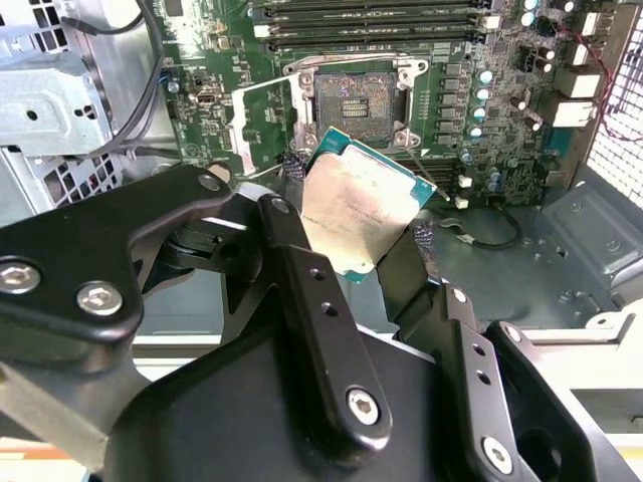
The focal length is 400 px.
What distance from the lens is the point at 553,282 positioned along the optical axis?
0.264 meters

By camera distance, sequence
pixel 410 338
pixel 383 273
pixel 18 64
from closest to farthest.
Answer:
1. pixel 410 338
2. pixel 383 273
3. pixel 18 64

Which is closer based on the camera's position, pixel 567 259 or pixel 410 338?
pixel 410 338

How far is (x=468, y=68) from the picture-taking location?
0.920 feet

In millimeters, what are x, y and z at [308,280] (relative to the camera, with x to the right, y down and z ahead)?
(-2, 9, 83)

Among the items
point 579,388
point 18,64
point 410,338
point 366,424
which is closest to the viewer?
point 366,424

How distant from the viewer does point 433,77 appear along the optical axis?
11.24 inches

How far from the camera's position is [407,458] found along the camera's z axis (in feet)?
0.213

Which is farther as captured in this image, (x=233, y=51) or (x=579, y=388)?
(x=233, y=51)

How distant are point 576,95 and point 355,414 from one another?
289mm

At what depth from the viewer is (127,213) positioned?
8.1 cm

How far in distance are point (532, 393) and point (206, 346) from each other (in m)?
0.183

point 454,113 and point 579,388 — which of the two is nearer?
point 579,388

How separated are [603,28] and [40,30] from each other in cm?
36.3

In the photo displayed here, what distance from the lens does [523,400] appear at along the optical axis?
9.6cm

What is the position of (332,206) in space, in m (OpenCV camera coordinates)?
(0.004, -0.012, 0.142)

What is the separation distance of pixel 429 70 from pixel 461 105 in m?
0.037

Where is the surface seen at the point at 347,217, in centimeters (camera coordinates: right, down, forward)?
(1.0, -0.8, 14.4)

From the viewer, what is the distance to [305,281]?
0.271 ft

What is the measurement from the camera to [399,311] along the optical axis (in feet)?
0.425

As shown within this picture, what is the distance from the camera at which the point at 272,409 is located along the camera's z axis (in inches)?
2.45

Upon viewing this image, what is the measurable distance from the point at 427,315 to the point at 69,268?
0.296ft

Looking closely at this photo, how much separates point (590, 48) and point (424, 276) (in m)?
0.215
